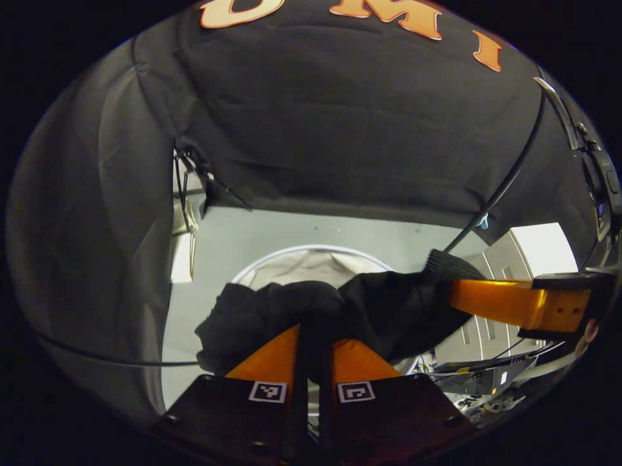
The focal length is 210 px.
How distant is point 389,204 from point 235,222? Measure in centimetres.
78 cm.
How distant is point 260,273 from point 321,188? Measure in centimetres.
66 cm.
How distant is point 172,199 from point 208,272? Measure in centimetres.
38 cm.
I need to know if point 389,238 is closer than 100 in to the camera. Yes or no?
Yes.
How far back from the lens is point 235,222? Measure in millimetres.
958 mm.
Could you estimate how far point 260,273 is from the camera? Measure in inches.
16 in.
